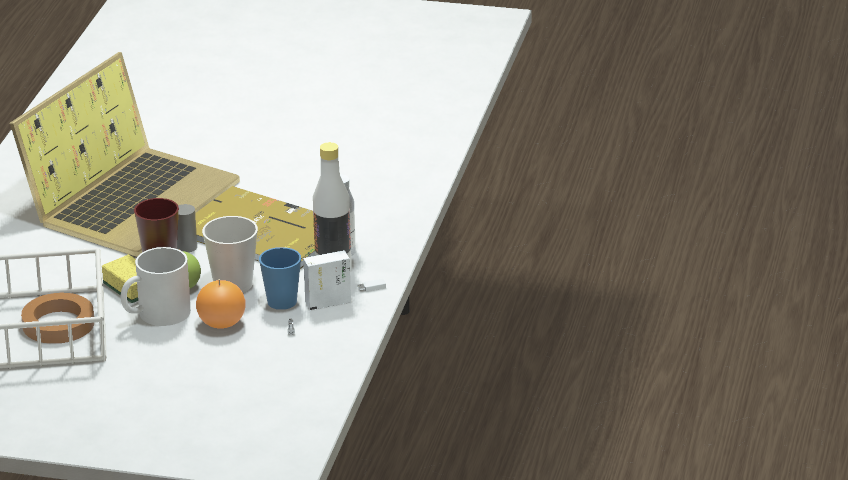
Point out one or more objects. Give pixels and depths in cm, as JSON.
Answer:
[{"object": "cup", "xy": [280, 276], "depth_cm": 463.0}]

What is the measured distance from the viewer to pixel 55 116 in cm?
491.8

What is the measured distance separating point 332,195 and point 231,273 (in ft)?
0.681

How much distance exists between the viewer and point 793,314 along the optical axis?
239.96 inches

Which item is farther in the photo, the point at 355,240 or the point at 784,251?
the point at 784,251

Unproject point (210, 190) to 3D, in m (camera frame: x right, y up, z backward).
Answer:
(-0.369, 0.086, -4.987)

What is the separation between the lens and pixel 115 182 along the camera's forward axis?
5.016m

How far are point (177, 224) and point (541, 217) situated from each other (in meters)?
1.836

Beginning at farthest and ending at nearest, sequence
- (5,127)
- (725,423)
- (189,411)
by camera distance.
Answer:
(5,127), (725,423), (189,411)

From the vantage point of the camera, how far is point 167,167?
5.057 m

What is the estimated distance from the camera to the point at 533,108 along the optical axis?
22.659 feet

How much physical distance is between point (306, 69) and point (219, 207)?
0.553m

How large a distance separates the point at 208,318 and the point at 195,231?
0.274m

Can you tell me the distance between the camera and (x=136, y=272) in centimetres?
462.1

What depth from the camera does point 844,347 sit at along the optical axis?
598.2 cm

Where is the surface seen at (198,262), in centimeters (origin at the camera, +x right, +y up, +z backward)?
(-36.9, -3.7, -471.7)

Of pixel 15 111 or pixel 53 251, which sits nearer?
pixel 53 251

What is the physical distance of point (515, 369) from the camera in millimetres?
5930
